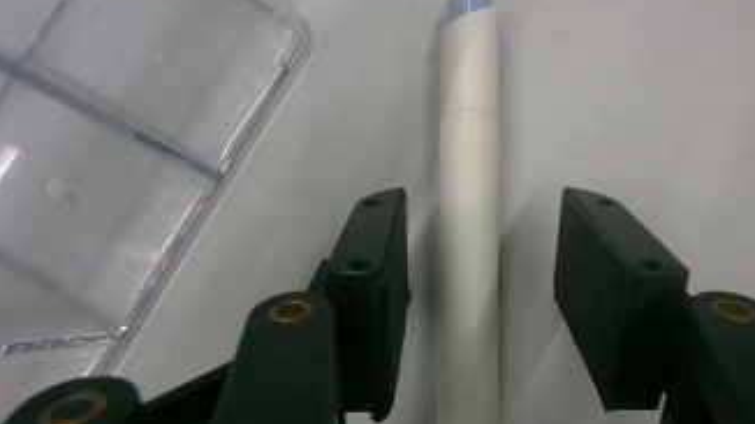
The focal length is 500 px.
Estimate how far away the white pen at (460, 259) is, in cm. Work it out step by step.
Actual size ≈ 1.2 cm
Opposite edges: (438, 259), (496, 259)
Size in pixels = 496 - 438 = 58 px
Distance = focal length * actual size / size in pixels = 500 * 1.2 / 58 = 10.3 cm
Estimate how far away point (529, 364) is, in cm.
11.3
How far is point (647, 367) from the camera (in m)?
0.077
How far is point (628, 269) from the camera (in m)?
0.072
